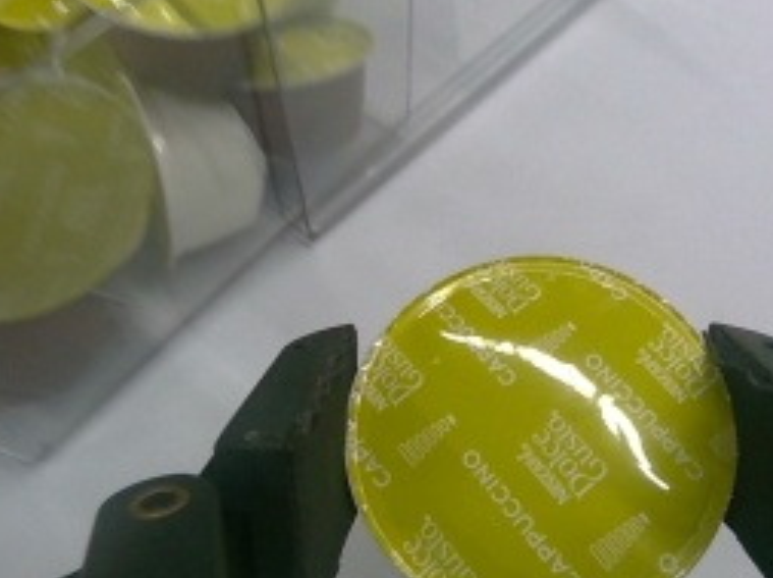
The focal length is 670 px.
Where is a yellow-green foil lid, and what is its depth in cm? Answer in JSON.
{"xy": [542, 420], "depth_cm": 8.9}
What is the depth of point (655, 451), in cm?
8.8
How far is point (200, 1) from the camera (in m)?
0.150
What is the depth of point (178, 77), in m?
0.156
